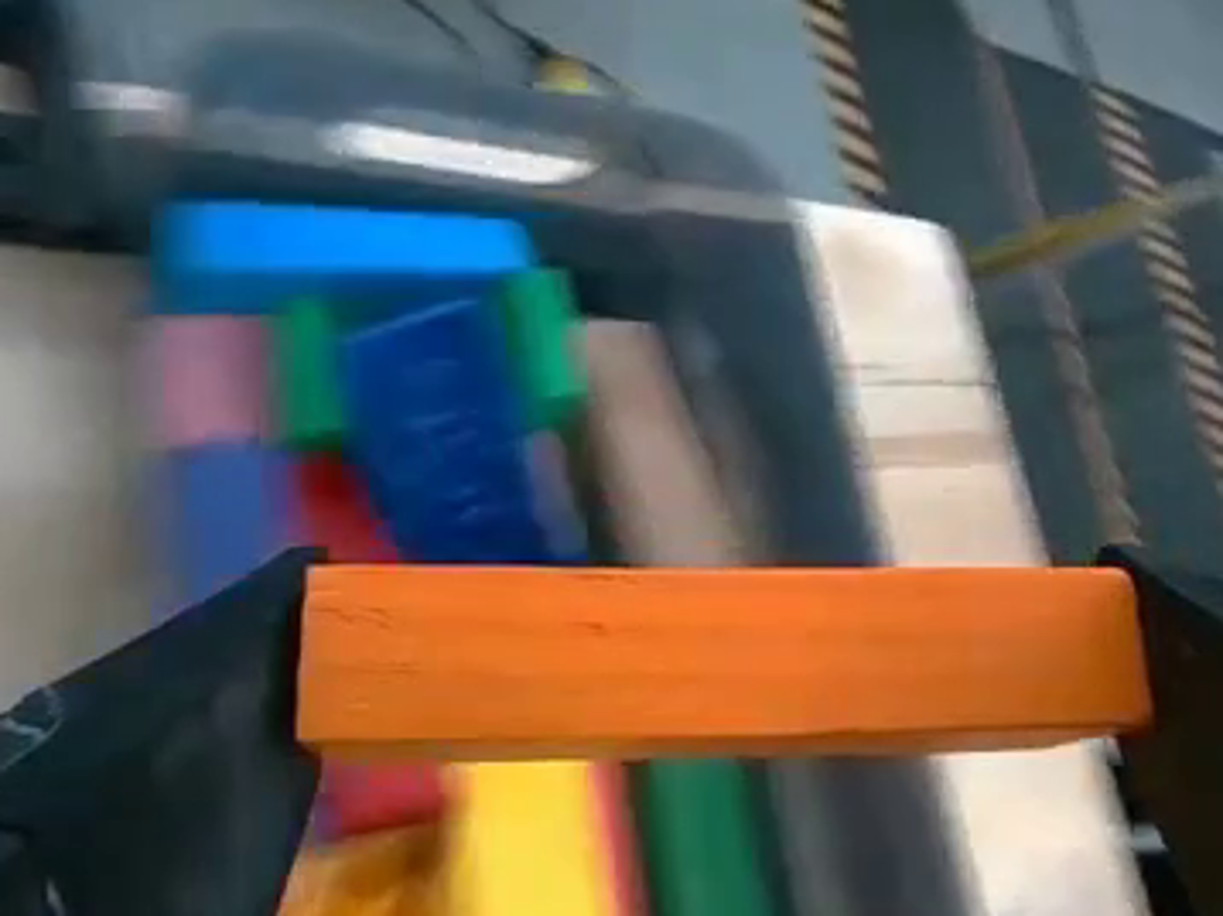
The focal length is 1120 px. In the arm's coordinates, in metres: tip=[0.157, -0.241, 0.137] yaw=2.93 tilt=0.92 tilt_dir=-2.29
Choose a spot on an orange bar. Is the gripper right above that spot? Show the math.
Orange bar: pixel (715, 661)
Going straight down, the gripper lands at: (744, 606)
Offset right in the picture ≈ -0.012 m
Offset up in the picture ≈ -0.009 m
Picture right, in the arm's axes = (cos(yaw), sin(yaw)) = (cos(2.93), sin(2.93)) = (-0.978, 0.210)
Picture up, in the arm's axes = (-sin(yaw), cos(yaw)) = (-0.210, -0.978)
Move = offset right * picture right + offset up * picture up = -0.012 * (-0.978, 0.210) + (-0.009) * (-0.210, -0.978) = (0.014, 0.006) m
New position = tip + move = (0.157, -0.241) + (0.014, 0.006) = (0.171, -0.235) m
Distance to move = sqrt(0.014^2 + 0.006^2) = 0.015 m
Lined up (within 0.02 m)? 0.015 < 0.02, so yes
